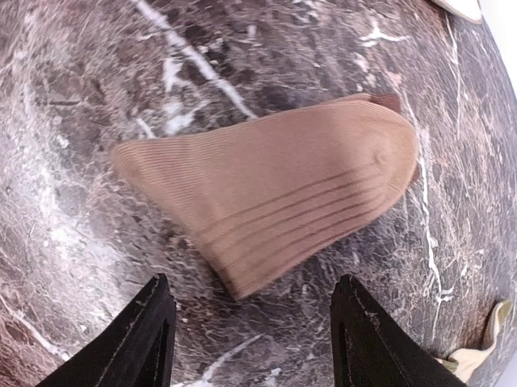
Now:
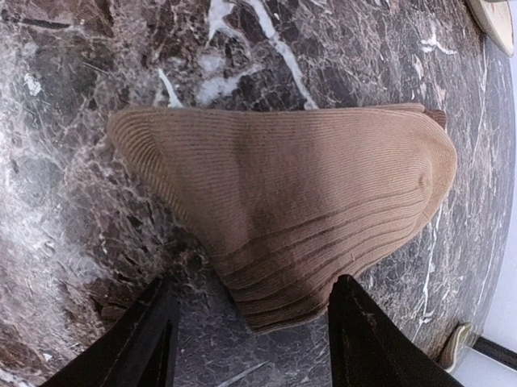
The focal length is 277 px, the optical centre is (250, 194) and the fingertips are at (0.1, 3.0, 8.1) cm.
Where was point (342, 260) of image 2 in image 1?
[302, 232]
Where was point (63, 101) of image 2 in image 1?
[83, 148]
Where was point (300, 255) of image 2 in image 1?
[260, 232]
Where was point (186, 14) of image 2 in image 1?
[150, 79]
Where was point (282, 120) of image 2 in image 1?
[222, 133]
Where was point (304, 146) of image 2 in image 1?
[245, 148]
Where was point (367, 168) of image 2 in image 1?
[311, 156]
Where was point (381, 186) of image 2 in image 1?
[332, 168]
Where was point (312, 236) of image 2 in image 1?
[267, 215]
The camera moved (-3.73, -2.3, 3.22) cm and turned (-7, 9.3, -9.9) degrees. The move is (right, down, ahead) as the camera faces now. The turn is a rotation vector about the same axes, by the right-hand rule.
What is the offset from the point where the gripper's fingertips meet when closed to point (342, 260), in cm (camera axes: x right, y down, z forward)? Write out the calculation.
Match in image 1: (302, 232)
Lens distortion: small
Corrected for the turn = (302, 232) rotated by (7, -9.3, 9.9) degrees = (252, 202)
Disparity in x = 252 - 342 = -90 px
Pixels from centre = 252 - 250 = 2 px
Depth = (focal length * move right - pixels from centre * move ahead) / disparity = (277 * (-3.73) - 2 * 3.22) / (-90) = (-1033.21 - 6.44) / (-90) = -1039.65 / (-90) = 11.6 cm
Right of the camera ≈ 4.1 cm
Down from the camera ≈ 2.9 cm
Offset = (right, down, depth) - fingertips = (4.1, 2.9, 11.6) - (0.1, 3.0, 8.1) = (4.0, -0.1, 3.5) cm
Between the fingers? no
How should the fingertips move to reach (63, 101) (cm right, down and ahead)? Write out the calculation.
Match in image 1: (83, 148)
Lens distortion: too large to triangulate
Depth by eye ≈ 6.7 cm
Right of the camera ≈ -5.6 cm
Down from the camera ≈ -2.8 cm
Offset = (right, down, depth) - fingertips = (-5.6, -2.8, 6.7) - (0.1, 3.0, 8.1) = (-5.7, -5.8, -1.4) cm
Between the fingers? no
